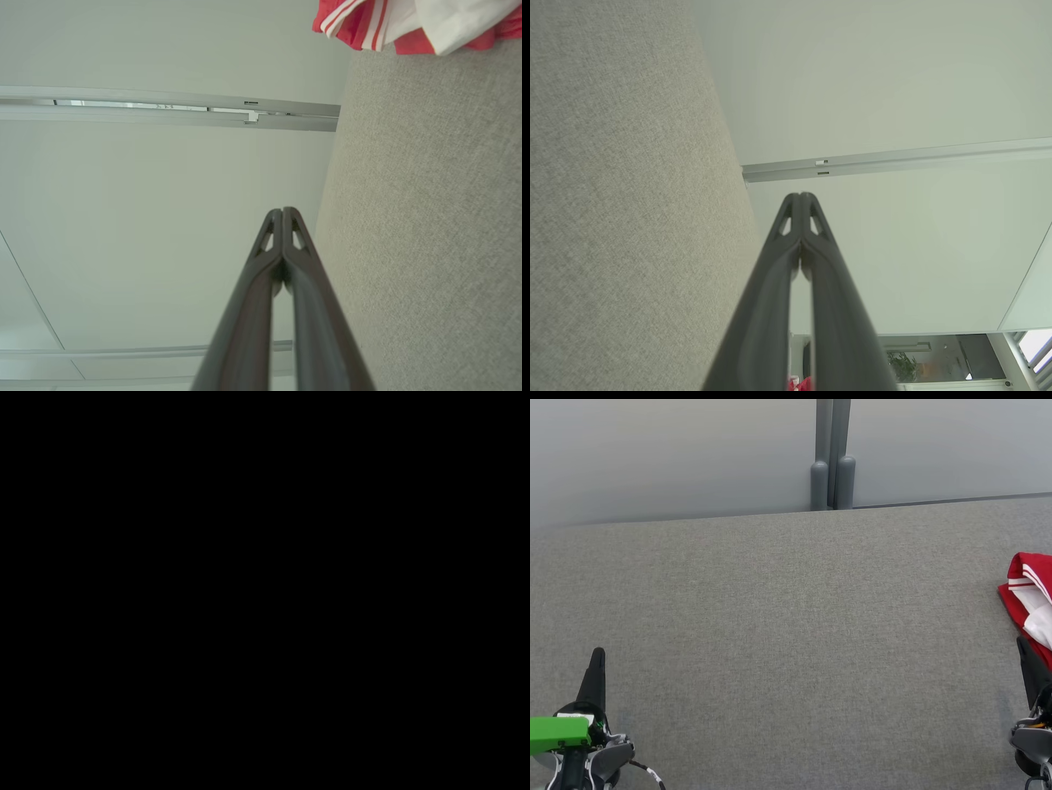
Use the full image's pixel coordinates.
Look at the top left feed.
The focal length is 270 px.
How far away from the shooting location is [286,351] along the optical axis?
1.16 m

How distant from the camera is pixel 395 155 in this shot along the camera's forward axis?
213 mm

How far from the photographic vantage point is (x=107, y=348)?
3.586ft

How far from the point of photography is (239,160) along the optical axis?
702mm

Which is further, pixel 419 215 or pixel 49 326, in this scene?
pixel 49 326

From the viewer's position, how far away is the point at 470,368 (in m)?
0.14

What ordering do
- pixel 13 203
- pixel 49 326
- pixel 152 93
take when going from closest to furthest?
pixel 152 93 → pixel 13 203 → pixel 49 326

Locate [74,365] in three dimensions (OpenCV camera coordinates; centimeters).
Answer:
(-79.5, 72.6, 113.8)

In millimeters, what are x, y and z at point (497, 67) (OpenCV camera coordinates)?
(120, -65, 126)

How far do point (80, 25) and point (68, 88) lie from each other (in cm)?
13.6

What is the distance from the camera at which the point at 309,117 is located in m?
0.65

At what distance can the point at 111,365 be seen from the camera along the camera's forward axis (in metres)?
1.15

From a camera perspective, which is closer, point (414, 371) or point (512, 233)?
point (512, 233)

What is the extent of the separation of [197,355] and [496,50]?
4.337 ft

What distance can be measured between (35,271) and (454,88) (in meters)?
1.15

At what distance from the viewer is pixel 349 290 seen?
0.30 metres

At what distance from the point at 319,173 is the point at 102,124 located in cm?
55.3
